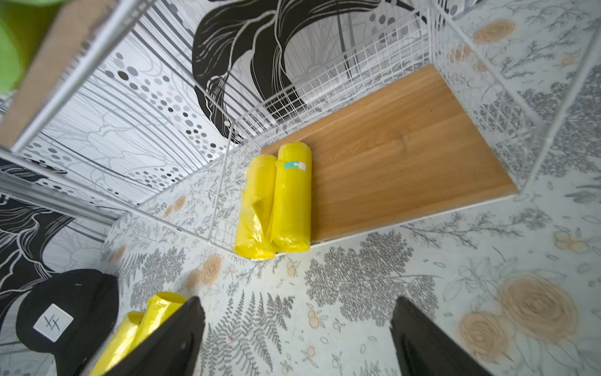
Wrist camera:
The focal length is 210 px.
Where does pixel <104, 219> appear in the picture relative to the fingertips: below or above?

In the picture, pixel <104, 219> is above the fingertips.

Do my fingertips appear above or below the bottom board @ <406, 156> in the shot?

In the shot, the fingertips are below the bottom board @ <406, 156>.

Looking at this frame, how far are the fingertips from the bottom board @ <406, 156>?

About 20.7 centimeters from the bottom board @ <406, 156>.

